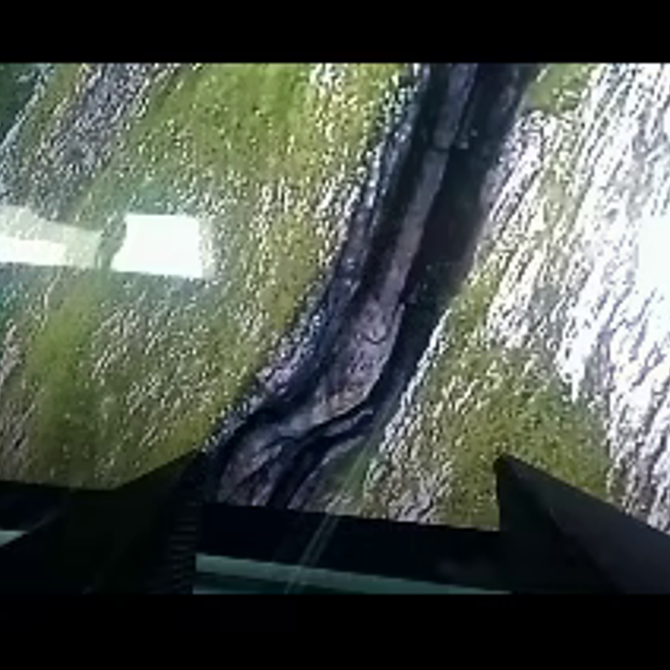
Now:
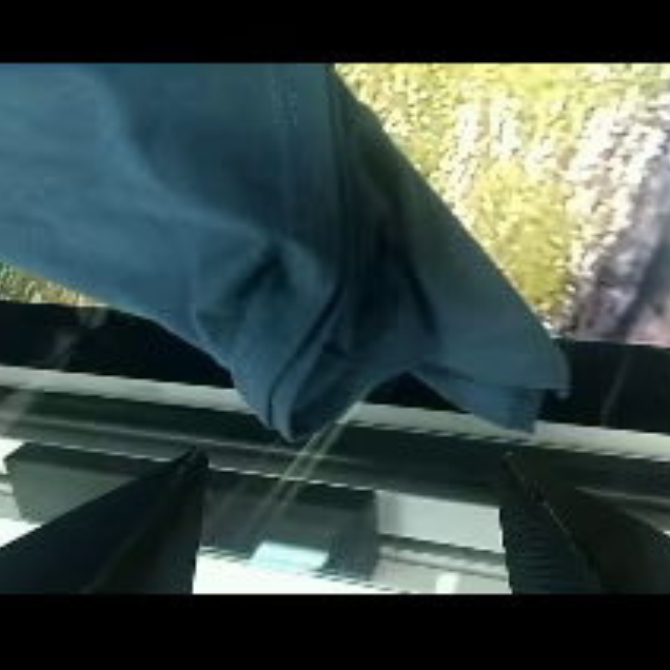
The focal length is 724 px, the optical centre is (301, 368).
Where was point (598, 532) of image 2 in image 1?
on the gripper
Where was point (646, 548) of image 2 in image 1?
on the gripper
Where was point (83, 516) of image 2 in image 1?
on the gripper
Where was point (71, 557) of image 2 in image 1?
on the gripper
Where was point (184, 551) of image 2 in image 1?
on the gripper
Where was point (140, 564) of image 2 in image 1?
on the gripper
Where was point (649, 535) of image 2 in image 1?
on the gripper
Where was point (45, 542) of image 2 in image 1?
on the gripper
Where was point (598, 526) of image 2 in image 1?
on the gripper
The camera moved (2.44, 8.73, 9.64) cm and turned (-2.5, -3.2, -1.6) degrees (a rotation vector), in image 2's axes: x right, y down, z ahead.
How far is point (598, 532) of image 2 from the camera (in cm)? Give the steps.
In image 1: it moves with the camera, so can't triangulate
Estimated depth ≈ 12.0 cm
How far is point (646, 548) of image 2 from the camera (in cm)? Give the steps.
In image 1: it moves with the camera, so can't triangulate
Estimated depth ≈ 11.3 cm
